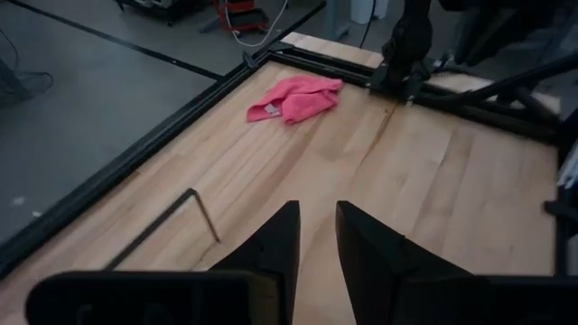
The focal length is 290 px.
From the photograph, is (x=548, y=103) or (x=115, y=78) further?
(x=115, y=78)

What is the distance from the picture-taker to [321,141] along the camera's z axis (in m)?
0.64

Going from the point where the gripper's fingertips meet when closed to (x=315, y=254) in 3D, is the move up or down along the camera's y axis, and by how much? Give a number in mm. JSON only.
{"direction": "down", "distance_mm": 125}

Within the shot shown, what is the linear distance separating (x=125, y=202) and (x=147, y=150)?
4.92 inches

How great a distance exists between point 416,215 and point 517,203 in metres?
0.19

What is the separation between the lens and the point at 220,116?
69.5 centimetres

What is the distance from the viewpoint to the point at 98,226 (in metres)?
0.51

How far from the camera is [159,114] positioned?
7.425 ft

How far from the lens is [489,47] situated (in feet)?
1.03

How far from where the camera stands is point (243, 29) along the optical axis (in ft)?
10.20

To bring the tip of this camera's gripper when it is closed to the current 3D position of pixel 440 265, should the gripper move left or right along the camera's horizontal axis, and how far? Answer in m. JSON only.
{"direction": "right", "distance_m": 0.021}

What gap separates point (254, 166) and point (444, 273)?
0.55 meters

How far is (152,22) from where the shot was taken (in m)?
3.31

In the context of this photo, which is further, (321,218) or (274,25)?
(274,25)

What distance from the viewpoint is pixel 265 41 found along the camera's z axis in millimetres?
2956

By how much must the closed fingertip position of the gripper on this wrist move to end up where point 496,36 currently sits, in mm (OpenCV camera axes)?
(210, -158, 201)

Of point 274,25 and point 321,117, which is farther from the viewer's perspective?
point 274,25

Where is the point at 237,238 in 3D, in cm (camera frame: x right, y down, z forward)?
(-9.0, 12.3, 49.4)

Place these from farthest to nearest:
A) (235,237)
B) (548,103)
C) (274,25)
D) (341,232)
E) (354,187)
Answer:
(274,25) → (548,103) → (354,187) → (235,237) → (341,232)

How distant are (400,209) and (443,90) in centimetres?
36.7

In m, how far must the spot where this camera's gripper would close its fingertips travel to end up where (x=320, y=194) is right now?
0.45

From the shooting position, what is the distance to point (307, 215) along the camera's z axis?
0.52 meters

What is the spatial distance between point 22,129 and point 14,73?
0.87 meters

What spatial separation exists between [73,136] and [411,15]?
7.801 ft

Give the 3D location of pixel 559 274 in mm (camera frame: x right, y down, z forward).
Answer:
(414, 168, 447)

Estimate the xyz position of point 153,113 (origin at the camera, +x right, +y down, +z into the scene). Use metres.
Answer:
(-1.071, -0.411, 2.272)

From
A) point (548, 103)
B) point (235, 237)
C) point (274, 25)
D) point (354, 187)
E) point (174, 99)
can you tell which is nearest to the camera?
point (235, 237)
